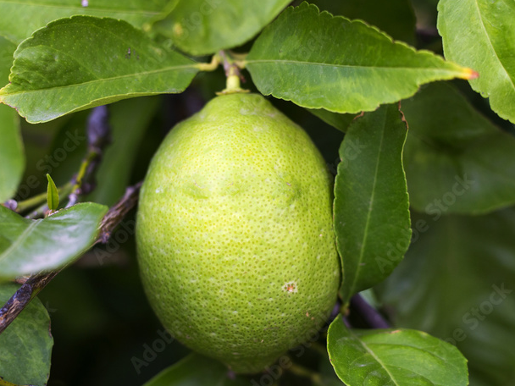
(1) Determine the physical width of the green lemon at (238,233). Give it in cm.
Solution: 5.9
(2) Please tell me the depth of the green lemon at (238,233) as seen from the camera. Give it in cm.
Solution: 23.4
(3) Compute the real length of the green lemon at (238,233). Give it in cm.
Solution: 8.3
